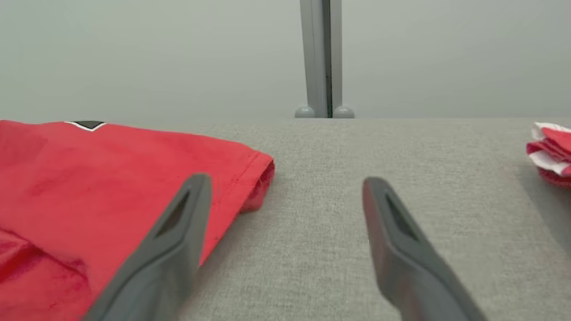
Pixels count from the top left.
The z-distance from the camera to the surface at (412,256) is 7.7 centimetres.
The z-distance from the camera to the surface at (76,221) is 20.8 centimetres.
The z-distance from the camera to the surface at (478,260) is 21.1 centimetres.
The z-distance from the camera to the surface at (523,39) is 56.7 centimetres.
